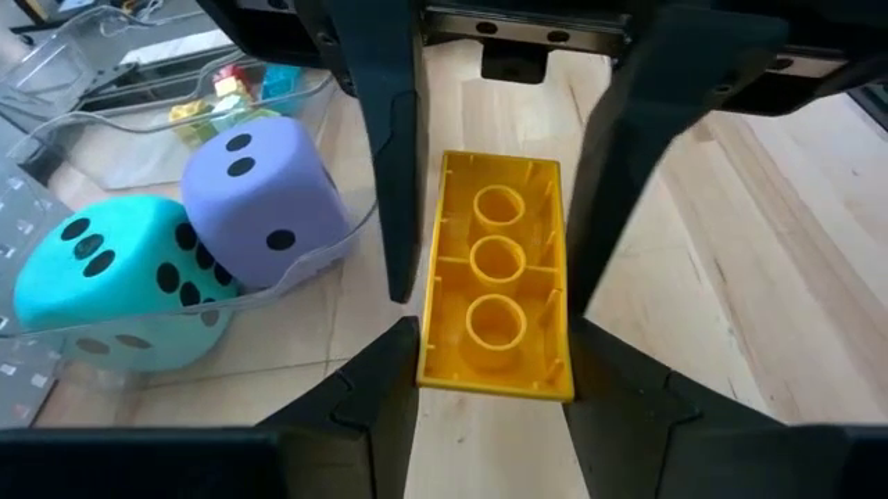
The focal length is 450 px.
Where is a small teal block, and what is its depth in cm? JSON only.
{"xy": [282, 89], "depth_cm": 45.9}
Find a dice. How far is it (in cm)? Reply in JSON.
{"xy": [121, 264], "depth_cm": 22.8}
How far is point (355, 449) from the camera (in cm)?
5.6
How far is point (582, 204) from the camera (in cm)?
11.6
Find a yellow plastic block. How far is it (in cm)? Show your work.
Position in the image: (494, 327)
Edge pixels: (430, 268), (564, 281)
Span in the image = √((564 - 430)² + (281 - 268)²) = 135 px
Real span ≈ 3.1 cm
Depth = focal length · real span / span in the image = 450 · 3.1 / 135 = 10.3 cm
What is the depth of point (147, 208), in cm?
25.3
